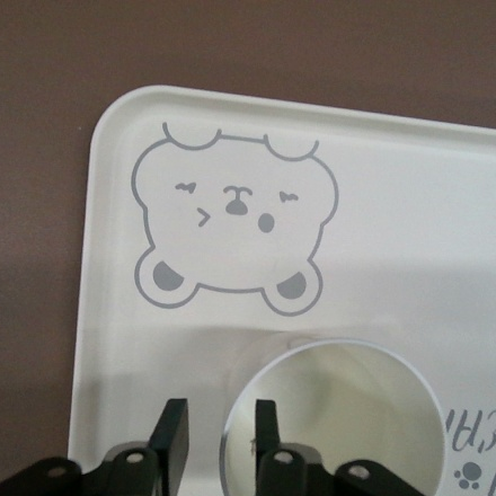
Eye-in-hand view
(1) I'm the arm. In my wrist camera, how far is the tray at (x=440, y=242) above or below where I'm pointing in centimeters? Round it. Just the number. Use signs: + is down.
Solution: -7
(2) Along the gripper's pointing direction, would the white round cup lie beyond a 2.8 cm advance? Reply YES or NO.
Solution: YES
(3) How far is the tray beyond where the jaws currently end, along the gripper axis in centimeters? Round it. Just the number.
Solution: 8
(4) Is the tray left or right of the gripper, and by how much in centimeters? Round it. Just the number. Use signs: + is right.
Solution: 11
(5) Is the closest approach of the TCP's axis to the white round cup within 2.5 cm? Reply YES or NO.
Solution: NO
